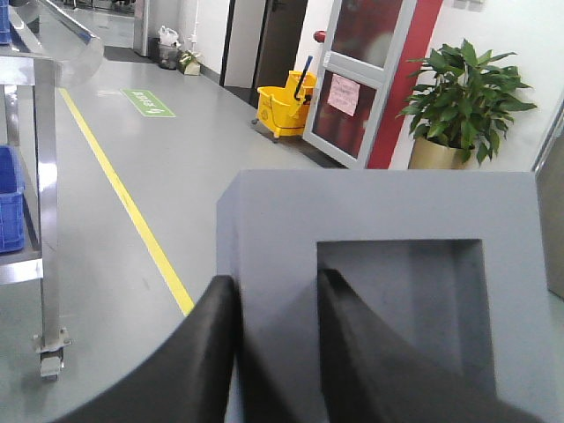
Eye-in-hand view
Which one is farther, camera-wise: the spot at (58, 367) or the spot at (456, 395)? spot at (58, 367)
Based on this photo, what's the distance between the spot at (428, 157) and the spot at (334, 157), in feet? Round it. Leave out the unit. 3
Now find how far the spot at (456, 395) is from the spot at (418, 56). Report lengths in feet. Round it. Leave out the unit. 9
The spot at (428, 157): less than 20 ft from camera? Yes.
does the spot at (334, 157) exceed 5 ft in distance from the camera Yes.
